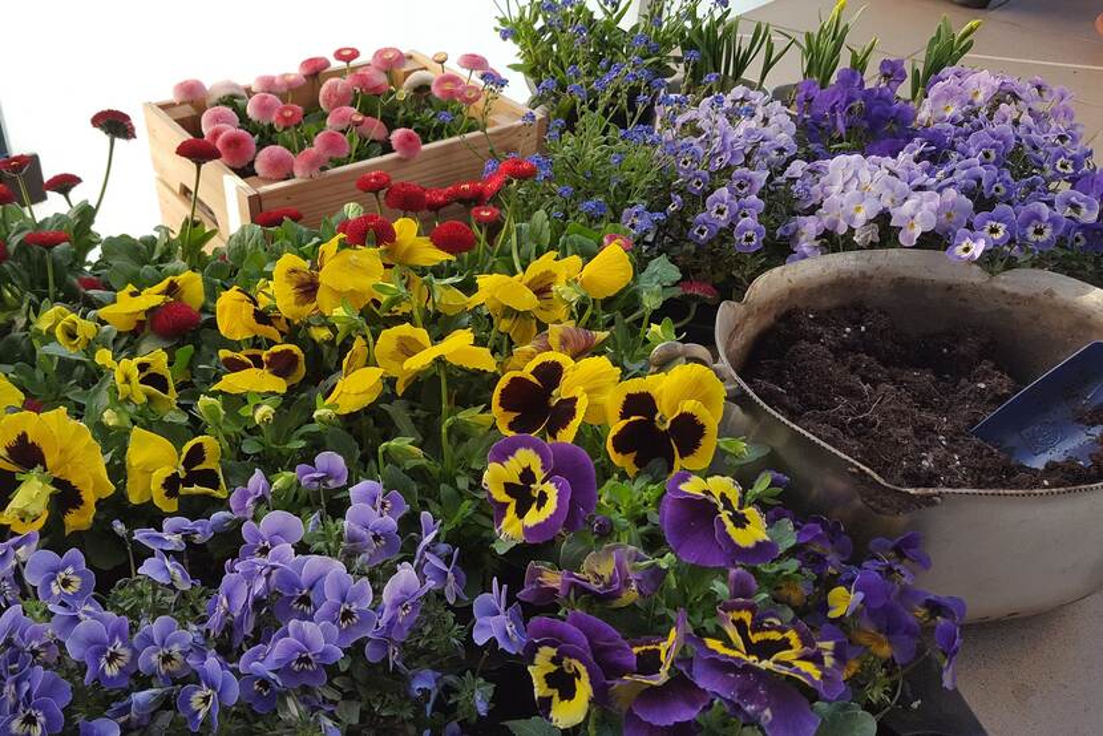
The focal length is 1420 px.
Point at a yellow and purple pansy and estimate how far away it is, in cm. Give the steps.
Position in the image: (553, 396)
Opposite edges: (493, 413), (619, 377)
Apparent size = √((619 - 493)² + (413 - 377)²) = 131 px
True size ≈ 6.6 cm
Depth = focal length · true size / apparent size = 1420 · 6.6 / 131 = 71.5 cm
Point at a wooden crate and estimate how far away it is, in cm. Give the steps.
Position in the image: (331, 184)
Opposite edges: (156, 184), (542, 136)
Apparent size = √((542 - 156)² + (184 - 136)²) = 389 px
True size ≈ 30.4 cm
Depth = focal length · true size / apparent size = 1420 · 30.4 / 389 = 111.0 cm
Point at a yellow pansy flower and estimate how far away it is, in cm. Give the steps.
Position in the image: (423, 352)
Opposite edges: (375, 352), (493, 356)
Apparent size = √((493 - 375)² + (356 - 352)²) = 118 px
True size ≈ 6.1 cm
Depth = focal length · true size / apparent size = 1420 · 6.1 / 118 = 73.4 cm
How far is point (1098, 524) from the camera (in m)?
0.736
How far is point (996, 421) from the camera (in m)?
0.810
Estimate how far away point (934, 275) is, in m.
0.868
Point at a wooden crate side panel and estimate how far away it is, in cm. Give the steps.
Position in the image: (420, 172)
Opposite edges: (261, 206), (534, 137)
Apparent size = √((534 - 261)² + (206 - 137)²) = 282 px
True size ≈ 21.8 cm
Depth = focal length · true size / apparent size = 1420 · 21.8 / 282 = 109.8 cm
